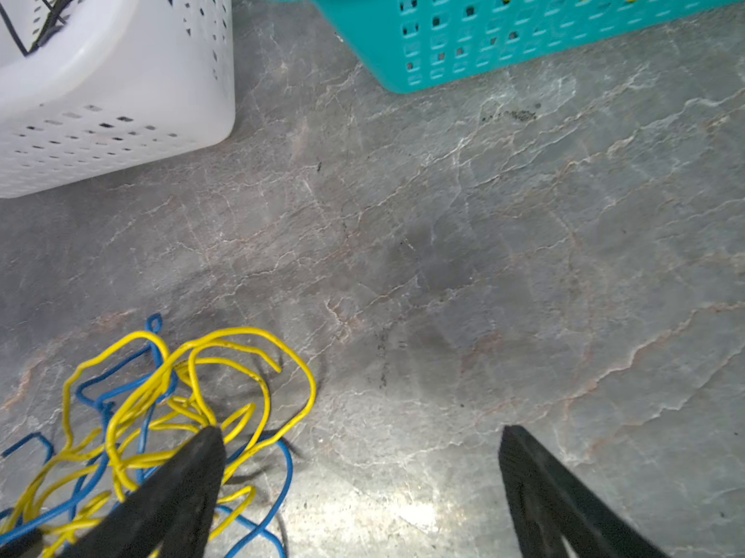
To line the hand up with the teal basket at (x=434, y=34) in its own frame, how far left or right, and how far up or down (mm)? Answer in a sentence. It's 29 mm right and 104 mm up in the gripper's frame.
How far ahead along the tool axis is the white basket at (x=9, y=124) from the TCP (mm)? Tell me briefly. Looks like 51 mm.
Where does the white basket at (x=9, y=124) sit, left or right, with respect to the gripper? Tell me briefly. Confirmed: left.
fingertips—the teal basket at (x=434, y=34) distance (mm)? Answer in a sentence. I'd put it at 135 mm.
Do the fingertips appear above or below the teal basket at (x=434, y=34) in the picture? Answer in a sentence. In the picture, the fingertips are below the teal basket at (x=434, y=34).
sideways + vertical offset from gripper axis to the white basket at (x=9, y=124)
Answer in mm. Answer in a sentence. Move 112 mm left and 77 mm up.
